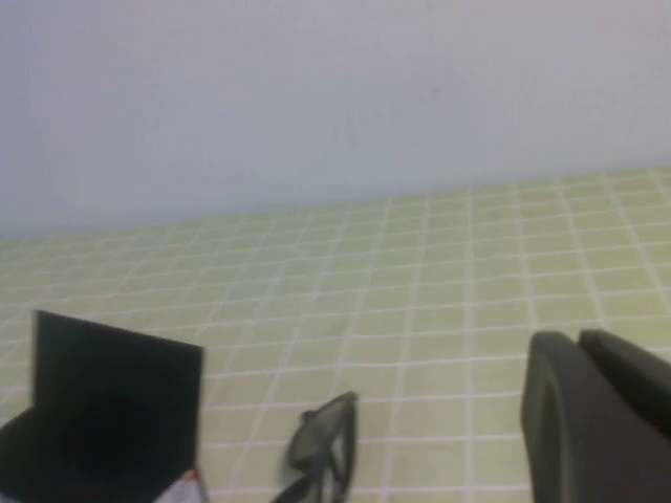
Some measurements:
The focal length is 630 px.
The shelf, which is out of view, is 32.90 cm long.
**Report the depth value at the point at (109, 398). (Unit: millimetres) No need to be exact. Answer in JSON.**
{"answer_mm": 397}

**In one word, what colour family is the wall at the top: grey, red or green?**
Grey

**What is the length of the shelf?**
The shelf is 32.90 cm long.

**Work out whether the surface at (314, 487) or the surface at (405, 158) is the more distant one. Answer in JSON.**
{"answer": "surface at (405, 158)"}

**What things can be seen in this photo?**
There is a pale tiled surface, a plain light wall, a dark flat-sided object at the lower left, a small dark curved object near the bottom, and a dark rounded shape at the lower right.

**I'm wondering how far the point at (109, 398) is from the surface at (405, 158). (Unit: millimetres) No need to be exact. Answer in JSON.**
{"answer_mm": 484}

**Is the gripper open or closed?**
It looks open, with a wide gap between the dark parts at the left and right edges, though it isn't certain that both belong to the gripper.

